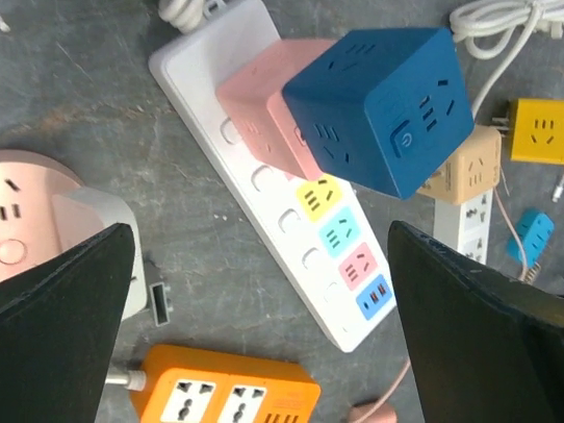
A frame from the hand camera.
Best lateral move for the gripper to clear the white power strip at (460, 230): left.
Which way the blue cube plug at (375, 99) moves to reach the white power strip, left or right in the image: right.
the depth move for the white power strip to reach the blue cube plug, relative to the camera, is closer
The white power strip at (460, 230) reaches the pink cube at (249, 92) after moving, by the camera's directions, 199 mm to the left, 99 mm up and 193 mm back.
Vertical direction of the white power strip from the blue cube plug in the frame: down
